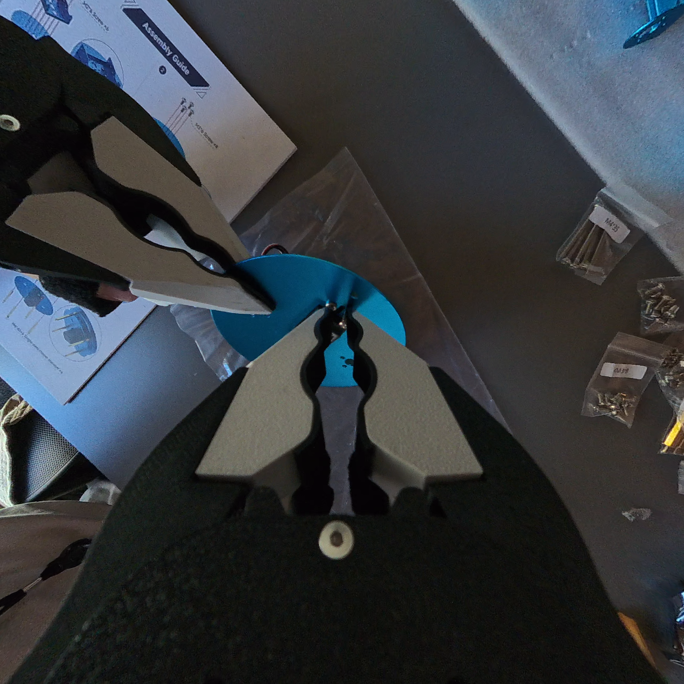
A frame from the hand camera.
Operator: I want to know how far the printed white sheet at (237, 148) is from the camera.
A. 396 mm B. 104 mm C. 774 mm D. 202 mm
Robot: D
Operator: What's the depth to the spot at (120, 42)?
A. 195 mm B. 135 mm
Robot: A
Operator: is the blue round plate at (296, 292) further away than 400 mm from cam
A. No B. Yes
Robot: A
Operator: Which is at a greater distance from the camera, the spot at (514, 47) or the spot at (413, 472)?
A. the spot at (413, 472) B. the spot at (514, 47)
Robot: B
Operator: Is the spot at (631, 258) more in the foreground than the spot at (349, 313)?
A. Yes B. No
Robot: B
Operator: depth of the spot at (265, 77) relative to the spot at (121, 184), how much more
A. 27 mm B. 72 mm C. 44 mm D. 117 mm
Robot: B
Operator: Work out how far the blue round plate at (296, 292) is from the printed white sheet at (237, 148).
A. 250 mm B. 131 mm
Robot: B
